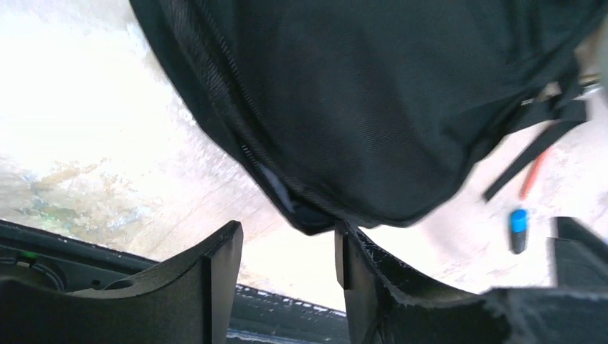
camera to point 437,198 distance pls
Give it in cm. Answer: 23.5 cm or so.
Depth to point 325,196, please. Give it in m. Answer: The depth is 0.185 m.
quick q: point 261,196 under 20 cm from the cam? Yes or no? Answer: no
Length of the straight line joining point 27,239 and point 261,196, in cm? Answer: My estimate is 18.0 cm.
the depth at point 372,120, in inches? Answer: Close to 7.7 in.
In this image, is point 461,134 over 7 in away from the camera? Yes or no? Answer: yes
